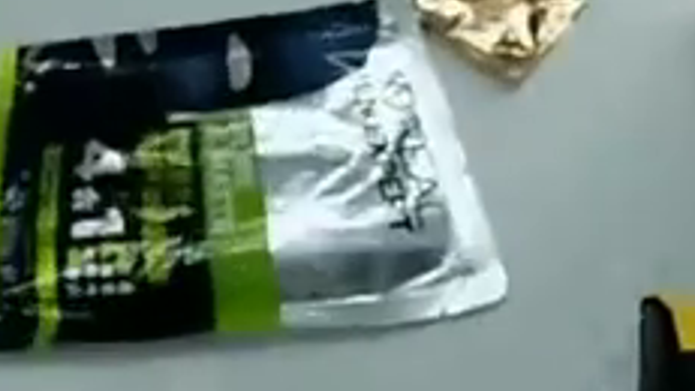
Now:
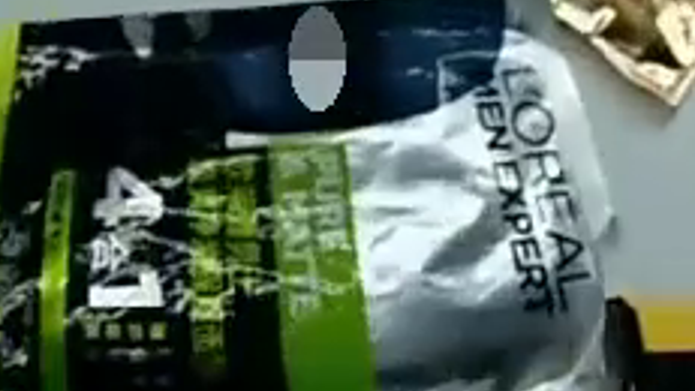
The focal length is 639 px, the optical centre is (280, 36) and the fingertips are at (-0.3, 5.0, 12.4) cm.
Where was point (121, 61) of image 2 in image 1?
[92, 70]
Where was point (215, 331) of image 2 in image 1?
[161, 250]
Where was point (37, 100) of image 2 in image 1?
[31, 101]
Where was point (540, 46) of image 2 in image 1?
[406, 41]
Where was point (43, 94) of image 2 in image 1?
[36, 96]
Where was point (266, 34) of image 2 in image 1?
[199, 47]
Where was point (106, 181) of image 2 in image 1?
[84, 150]
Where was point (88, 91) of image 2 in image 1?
[69, 93]
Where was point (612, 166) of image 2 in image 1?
[465, 128]
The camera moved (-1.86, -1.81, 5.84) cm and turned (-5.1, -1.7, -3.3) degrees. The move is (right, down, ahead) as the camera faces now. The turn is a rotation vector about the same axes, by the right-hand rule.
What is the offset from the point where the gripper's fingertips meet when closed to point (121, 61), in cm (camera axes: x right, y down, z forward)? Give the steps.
Match in image 1: (92, 70)
Lens distortion: small
Without the rotation = (92, 70) rotated by (5.1, 1.7, 3.3) degrees = (112, 3)
Shift in y = 3 - 61 = -58 px
Pixels from centre = 3 - 36 = -33 px
Depth = (focal length × move down - pixels from centre × move ahead) / shift = (639 × (-1.81) - (-33) × 5.84) / (-58) = (-1156.59 - (-192.72)) / (-58) = -963.87 / (-58) = 16.6 cm
Right of the camera ≈ -4.3 cm
Down from the camera ≈ 0.7 cm
Offset = (right, down, depth) - fingertips = (-4.3, 0.7, 16.6) - (-0.3, 5.0, 12.4) = (-4.0, -4.3, 4.2) cm
Between the fingers? no
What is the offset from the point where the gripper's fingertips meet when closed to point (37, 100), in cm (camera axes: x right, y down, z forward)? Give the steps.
Match in image 1: (31, 101)
Lens distortion: large, but it mostly cancels out here
Without the rotation = (31, 101) rotated by (5.1, 1.7, 3.3) degrees = (52, 30)
Shift in y = 30 - 100 = -70 px
Pixels from centre = 30 - 36 = -6 px
Depth = (focal length × move down - pixels from centre × move ahead) / shift = (639 × (-1.81) - (-6) × 5.84) / (-70) = (-1156.59 - (-35.04)) / (-70) = -1121.55 / (-70) = 16.0 cm
Right of the camera ≈ -6.5 cm
Down from the camera ≈ 1.7 cm
Offset = (right, down, depth) - fingertips = (-6.5, 1.7, 16.0) - (-0.3, 5.0, 12.4) = (-6.2, -3.3, 3.6) cm
Between the fingers? no
